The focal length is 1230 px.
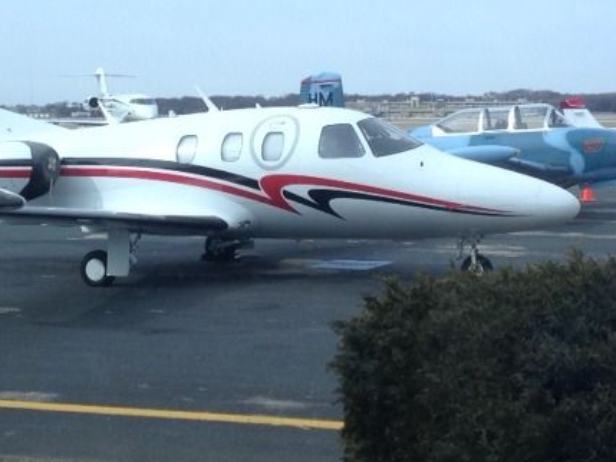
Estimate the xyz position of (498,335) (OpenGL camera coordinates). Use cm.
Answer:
(70, -38, -460)

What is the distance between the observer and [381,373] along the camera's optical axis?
5105 mm

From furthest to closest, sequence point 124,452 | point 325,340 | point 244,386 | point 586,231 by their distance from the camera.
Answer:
1. point 586,231
2. point 325,340
3. point 244,386
4. point 124,452

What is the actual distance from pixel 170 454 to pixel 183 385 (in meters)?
2.09

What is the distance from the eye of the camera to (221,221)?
50.8 ft

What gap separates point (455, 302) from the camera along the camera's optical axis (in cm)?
496

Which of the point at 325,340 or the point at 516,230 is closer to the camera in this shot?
the point at 325,340

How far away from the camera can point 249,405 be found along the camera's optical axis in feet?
30.1

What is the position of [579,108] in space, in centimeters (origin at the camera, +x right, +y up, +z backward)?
(763, 346, -3487)

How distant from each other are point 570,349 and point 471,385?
0.38 metres

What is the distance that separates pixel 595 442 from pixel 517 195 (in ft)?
34.3

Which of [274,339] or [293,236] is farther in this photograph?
[293,236]

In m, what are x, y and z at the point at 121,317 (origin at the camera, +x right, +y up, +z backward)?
(-2.01, -0.94, -13.19)

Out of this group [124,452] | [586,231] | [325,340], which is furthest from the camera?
[586,231]

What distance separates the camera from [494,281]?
5.11 meters

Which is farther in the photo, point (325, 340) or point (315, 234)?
point (315, 234)

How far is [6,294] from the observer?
48.2ft

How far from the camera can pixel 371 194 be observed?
15.1m

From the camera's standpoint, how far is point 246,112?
16.2m

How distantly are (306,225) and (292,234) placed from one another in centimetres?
32

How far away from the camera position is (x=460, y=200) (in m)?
14.7

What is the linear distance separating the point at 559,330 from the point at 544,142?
1970cm

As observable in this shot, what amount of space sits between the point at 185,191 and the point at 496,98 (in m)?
40.4
